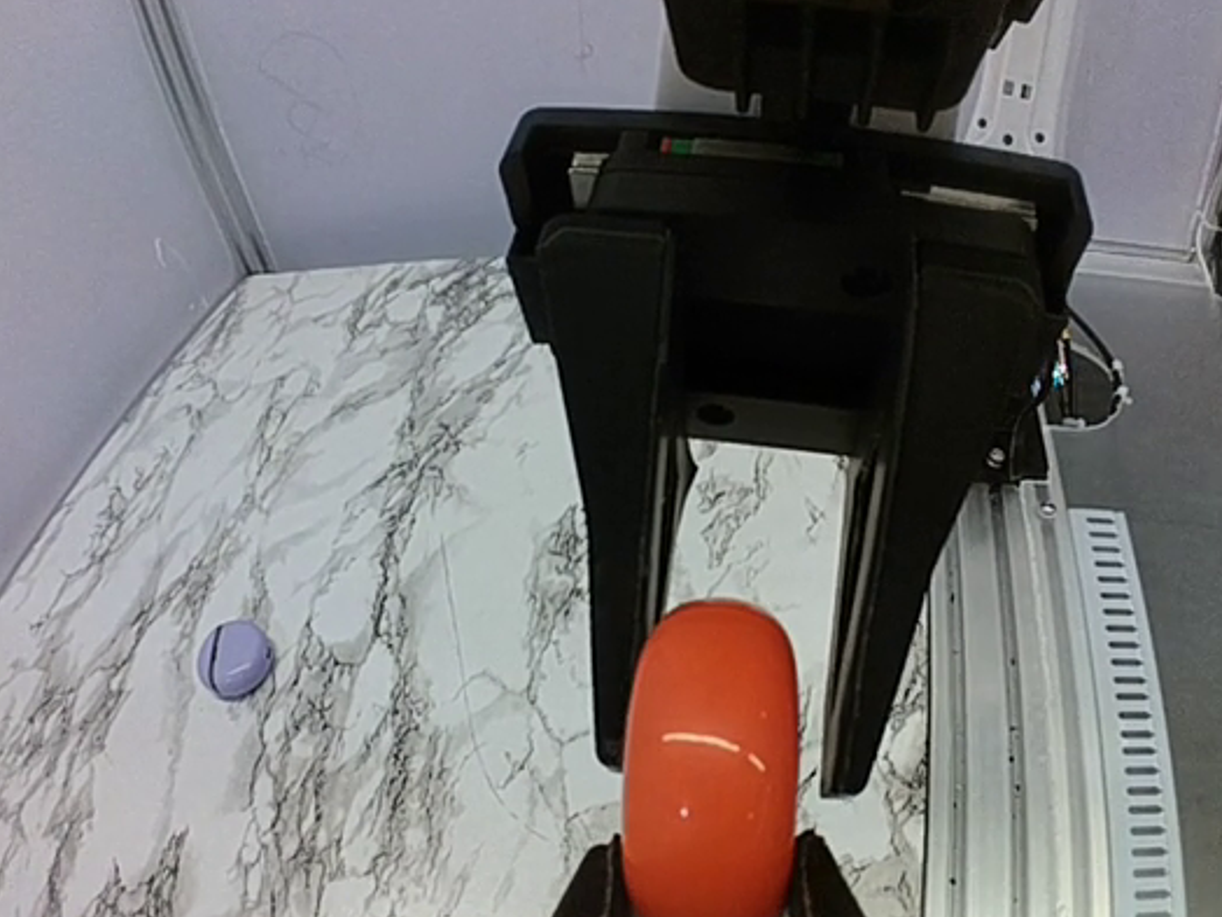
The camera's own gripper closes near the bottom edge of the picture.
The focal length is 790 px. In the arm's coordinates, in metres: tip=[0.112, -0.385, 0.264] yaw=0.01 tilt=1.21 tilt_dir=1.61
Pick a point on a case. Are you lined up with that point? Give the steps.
Case: pixel (710, 775)
Spot straight below the gripper: (707, 878)
Offset right in the image ≈ 0.002 m
Offset up in the image ≈ 0.005 m
Image right, in the arm's axes = (cos(yaw), sin(yaw)) = (cos(0.01), sin(0.01)) = (1.000, 0.010)
Image up, in the arm's axes = (-sin(yaw), cos(yaw)) = (-0.010, 1.000)
Move = offset right × image right + offset up × image up = 0.002 × (1.000, 0.010) + 0.005 × (-0.010, 1.000) = (0.002, 0.005) m
Goal = tip + move = (0.112, -0.385) + (0.002, 0.005) = (0.114, -0.380) m
Distance to move = √(0.002² + 0.005²) = 0.005 m
Lined up (within 0.02 m)? 0.005 < 0.02, so yes
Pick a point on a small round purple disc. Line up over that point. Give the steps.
Small round purple disc: pixel (234, 656)
Spot straight below the gripper: (707, 878)
Offset right in the image ≈ -0.296 m
Offset up in the image ≈ 0.177 m
Image right, in the arm's axes = (cos(yaw), sin(yaw)) = (cos(0.01), sin(0.01)) = (1.000, 0.010)
Image up, in the arm's axes = (-sin(yaw), cos(yaw)) = (-0.010, 1.000)
Move = offset right × image right + offset up × image up = -0.296 × (1.000, 0.010) + 0.177 × (-0.010, 1.000) = (-0.298, 0.174) m
Goal = tip + move = (0.112, -0.385) + (-0.298, 0.174) = (-0.186, -0.211) m
Distance to move = √((-0.298)² + 0.174²) = 0.345 m
Lined up already (within 0.02 m)? 0.345 ≥ 0.02, so no
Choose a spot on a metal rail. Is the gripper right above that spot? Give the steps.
Metal rail: pixel (1036, 827)
Spot straight below the gripper: (707, 878)
Offset right in the image ≈ 0.134 m
Offset up in the image ≈ 0.078 m
Image right, in the arm's axes = (cos(yaw), sin(yaw)) = (cos(0.01), sin(0.01)) = (1.000, 0.010)
Image up, in the arm's axes = (-sin(yaw), cos(yaw)) = (-0.010, 1.000)
Move = offset right × image right + offset up × image up = 0.134 × (1.000, 0.010) + 0.078 × (-0.010, 1.000) = (0.133, 0.079) m
Goal = tip + move = (0.112, -0.385) + (0.133, 0.079) = (0.245, -0.306) m
Distance to move = √(0.133² + 0.079²) = 0.155 m
Lined up (within 0.02 m)? 0.155 ≥ 0.02, so no
